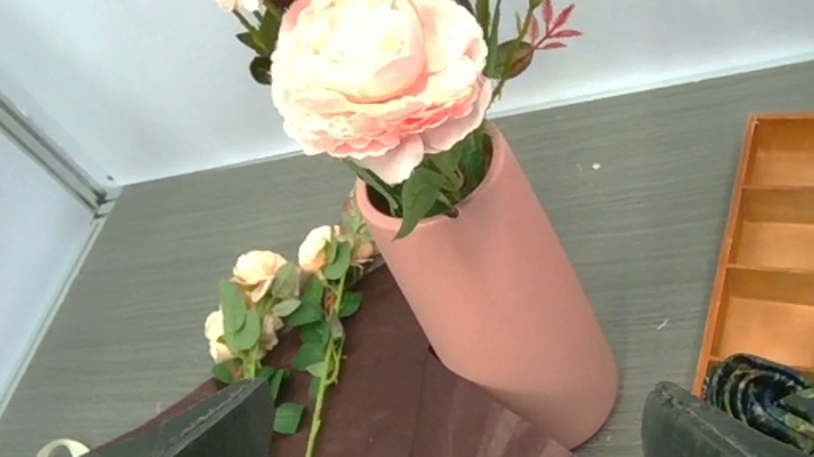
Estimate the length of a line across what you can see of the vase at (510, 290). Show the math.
Real size ≈ 10.2 cm
Endpoints: (425, 335), (568, 261)
Apparent size = √((568 - 425)² + (335 - 261)²) = 161 px
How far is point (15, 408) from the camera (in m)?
0.821
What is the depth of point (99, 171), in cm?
103.7
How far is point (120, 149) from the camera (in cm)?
99.0
